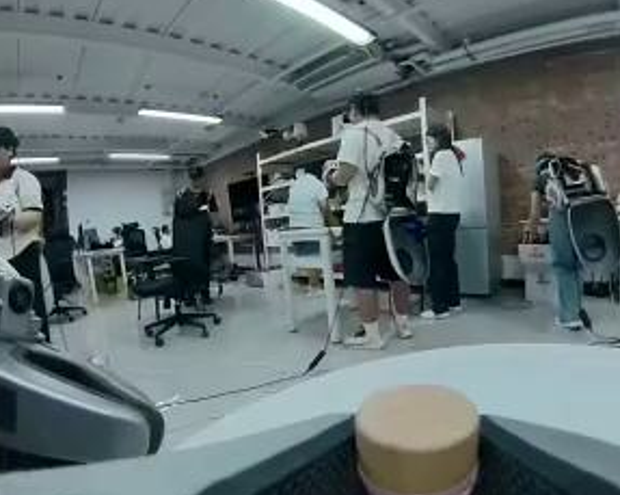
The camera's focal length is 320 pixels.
From where this photo was taken, how far away is the spot at (424, 301)? 2.53m
The spot at (562, 249) and the spot at (519, 204): how much farther off is the second one? 1.24m
Which has more distance from the camera: the spot at (249, 353) or the spot at (266, 76)? The spot at (266, 76)
Now find how far the spot at (327, 148) is from the spot at (249, 353). 2.88m
Please tell me the depth of the spot at (160, 72) as seen from the camera. 4.10m
